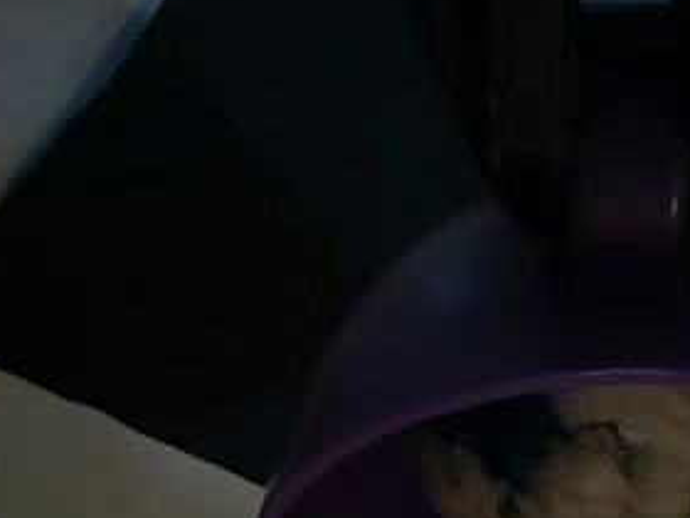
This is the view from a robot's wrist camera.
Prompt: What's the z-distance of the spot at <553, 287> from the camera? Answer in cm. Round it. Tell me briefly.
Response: The distance between the lens and the spot at <553, 287> is 9cm.

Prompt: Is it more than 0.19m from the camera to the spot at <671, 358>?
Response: nope

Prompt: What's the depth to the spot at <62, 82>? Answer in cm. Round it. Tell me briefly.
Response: The estimated depth of the spot at <62, 82> from the camera is 77cm.

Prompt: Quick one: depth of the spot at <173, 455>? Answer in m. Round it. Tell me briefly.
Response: The distance from the camera to the spot at <173, 455> is 0.95m.

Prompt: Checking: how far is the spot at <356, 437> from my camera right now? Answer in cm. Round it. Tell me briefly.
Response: The z-distance from the camera to the spot at <356, 437> is 9cm.

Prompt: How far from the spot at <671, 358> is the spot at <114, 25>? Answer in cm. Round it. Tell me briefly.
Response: The vector from the spot at <114, 25> to the spot at <671, 358> has a length of 73cm.

